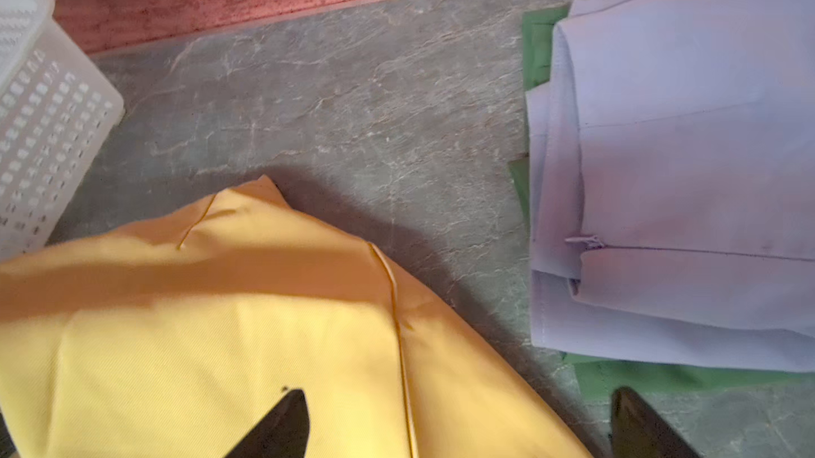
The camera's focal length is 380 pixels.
Input: Which of the gripper's sides, left or right, faces the green skirt at pixel <649, 378> from the wrist camera's view?
Output: Right
Input: If the green skirt at pixel <649, 378> were pushed to the right in the image, would it end up nearer the photo's centre?
Output: No
